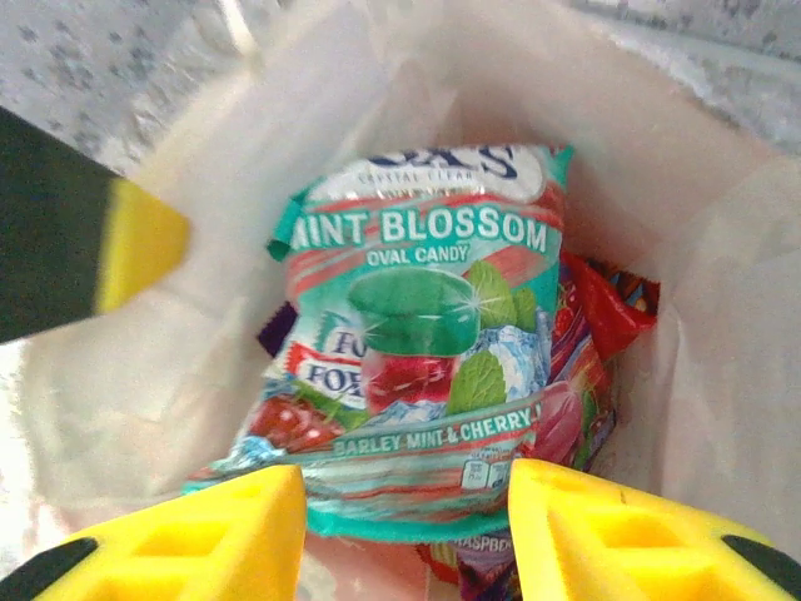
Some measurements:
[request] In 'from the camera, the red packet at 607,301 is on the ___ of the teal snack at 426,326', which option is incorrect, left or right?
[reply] Left
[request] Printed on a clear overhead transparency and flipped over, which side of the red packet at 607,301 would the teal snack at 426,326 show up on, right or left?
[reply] Right
